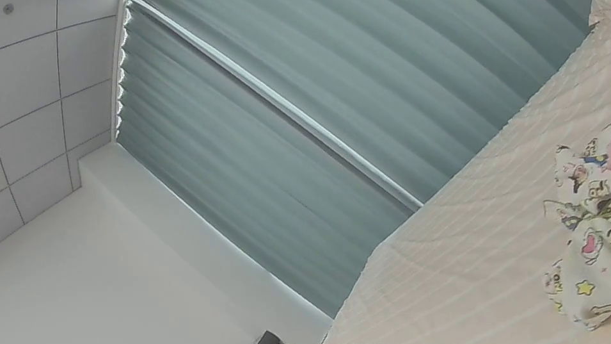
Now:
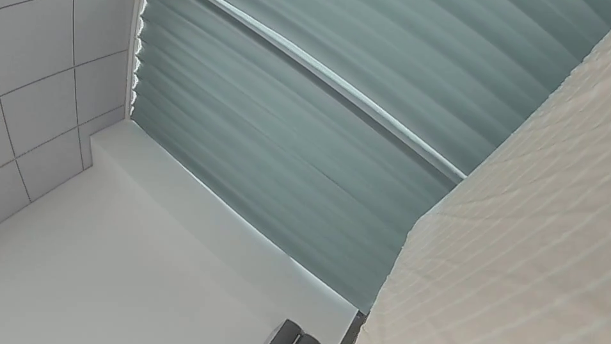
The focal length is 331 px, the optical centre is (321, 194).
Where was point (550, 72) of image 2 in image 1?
[498, 112]
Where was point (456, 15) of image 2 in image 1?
[409, 59]
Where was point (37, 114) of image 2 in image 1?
[27, 144]
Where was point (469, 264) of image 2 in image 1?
[395, 304]
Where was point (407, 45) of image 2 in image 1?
[365, 86]
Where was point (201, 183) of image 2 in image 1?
[184, 203]
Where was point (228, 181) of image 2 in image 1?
[209, 202]
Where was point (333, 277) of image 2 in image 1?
[310, 290]
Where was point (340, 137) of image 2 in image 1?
[309, 166]
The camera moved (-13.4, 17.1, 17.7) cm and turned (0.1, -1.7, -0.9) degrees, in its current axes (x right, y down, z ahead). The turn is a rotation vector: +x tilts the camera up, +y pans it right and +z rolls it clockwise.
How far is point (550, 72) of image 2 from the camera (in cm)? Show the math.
Match in image 1: (498, 112)
Lens distortion: too large to triangulate
Estimated depth ≈ 129.5 cm
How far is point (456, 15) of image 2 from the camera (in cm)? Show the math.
Match in image 1: (409, 59)
Lens distortion: too large to triangulate
Estimated depth ≈ 137.3 cm
